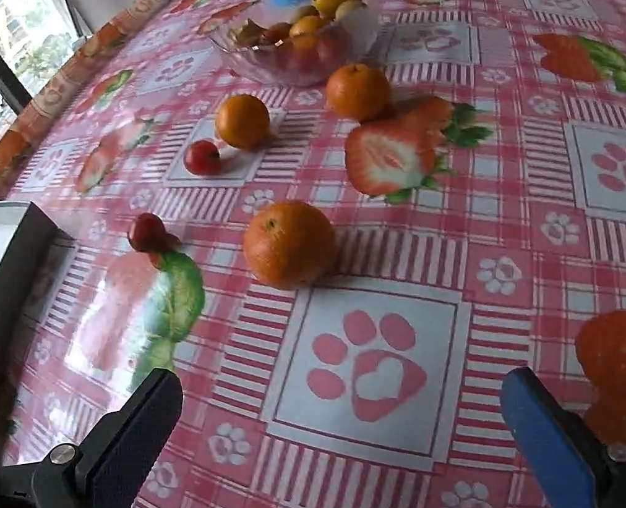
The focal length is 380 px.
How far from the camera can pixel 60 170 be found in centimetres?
32.3

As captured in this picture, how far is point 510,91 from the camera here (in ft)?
0.671

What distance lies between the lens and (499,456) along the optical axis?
113 millimetres

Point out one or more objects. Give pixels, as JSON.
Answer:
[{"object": "clear bowl", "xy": [287, 46]}]

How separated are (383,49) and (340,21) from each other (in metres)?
0.058

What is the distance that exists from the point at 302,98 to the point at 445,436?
227 millimetres

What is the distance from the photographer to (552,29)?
0.768 ft

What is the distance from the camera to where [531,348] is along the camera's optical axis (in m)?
0.129

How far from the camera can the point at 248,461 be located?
0.454ft

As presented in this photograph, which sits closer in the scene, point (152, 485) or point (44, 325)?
point (152, 485)

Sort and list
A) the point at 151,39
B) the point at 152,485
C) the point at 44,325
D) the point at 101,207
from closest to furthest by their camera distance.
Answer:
the point at 152,485
the point at 44,325
the point at 101,207
the point at 151,39

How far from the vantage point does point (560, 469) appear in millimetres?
64

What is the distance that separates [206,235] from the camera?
0.208 meters

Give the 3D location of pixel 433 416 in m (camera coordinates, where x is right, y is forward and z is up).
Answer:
(0.044, 0.128, -0.061)

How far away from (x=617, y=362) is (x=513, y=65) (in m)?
0.208

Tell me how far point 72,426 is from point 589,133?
34.5 centimetres

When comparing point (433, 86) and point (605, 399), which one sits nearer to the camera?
point (605, 399)

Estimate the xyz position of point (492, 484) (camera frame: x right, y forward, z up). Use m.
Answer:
(0.064, 0.108, -0.084)
